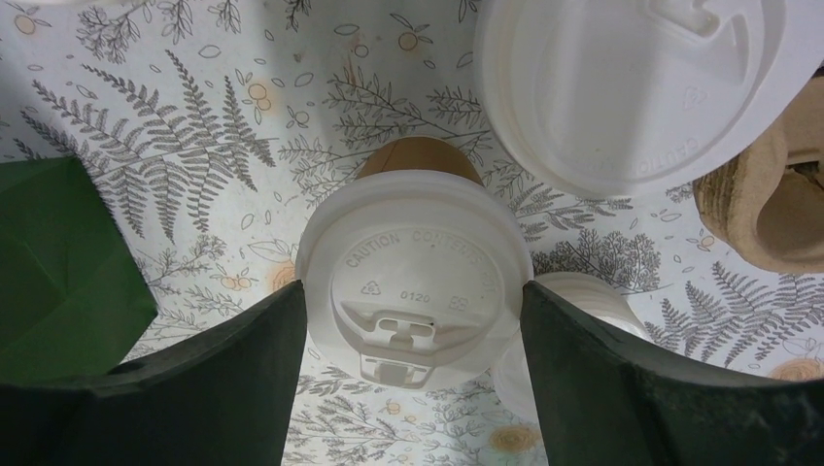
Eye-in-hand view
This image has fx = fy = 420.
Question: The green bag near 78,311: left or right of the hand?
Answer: Left.

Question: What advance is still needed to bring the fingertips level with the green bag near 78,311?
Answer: 0.026 metres.

